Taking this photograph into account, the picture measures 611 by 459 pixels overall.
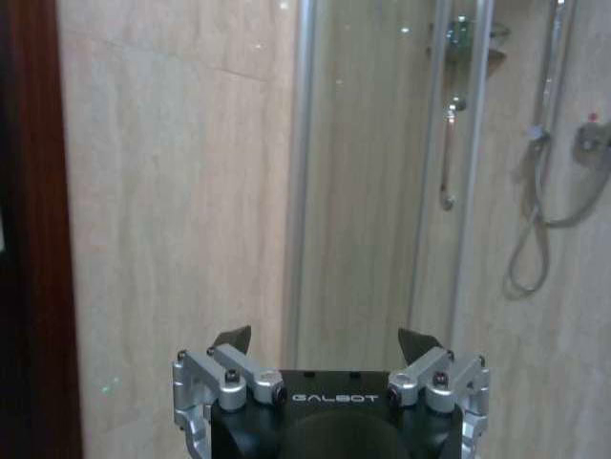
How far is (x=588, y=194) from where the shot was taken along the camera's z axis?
1025 millimetres

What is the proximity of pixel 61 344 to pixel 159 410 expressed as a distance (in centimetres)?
24.6

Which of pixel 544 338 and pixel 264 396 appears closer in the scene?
pixel 264 396

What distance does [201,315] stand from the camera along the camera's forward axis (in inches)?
29.87

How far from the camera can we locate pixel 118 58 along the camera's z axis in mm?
587

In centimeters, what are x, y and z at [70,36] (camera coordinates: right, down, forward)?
(-41.7, -25.6, 53.9)

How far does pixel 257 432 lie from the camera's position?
117 mm

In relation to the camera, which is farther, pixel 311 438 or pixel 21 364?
pixel 21 364

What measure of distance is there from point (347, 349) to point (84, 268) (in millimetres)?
578

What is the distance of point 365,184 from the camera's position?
70.9 cm

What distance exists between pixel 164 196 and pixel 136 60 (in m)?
0.21

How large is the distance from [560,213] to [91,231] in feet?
4.56

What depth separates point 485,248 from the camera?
123.9 centimetres

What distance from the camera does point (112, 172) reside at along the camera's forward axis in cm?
60.4

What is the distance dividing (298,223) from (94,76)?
516mm

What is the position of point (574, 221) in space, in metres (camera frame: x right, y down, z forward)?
(0.910, -0.028, 1.049)

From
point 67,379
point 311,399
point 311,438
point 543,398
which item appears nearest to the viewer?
point 311,438

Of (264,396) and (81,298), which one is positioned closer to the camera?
(264,396)

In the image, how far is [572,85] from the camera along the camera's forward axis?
3.486 ft

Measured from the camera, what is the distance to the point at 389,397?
126 mm

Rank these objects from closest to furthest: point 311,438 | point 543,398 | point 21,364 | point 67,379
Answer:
1. point 311,438
2. point 67,379
3. point 21,364
4. point 543,398

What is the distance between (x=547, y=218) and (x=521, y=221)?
0.257 ft

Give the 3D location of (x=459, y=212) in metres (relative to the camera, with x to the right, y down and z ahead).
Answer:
(0.285, -0.028, 0.582)
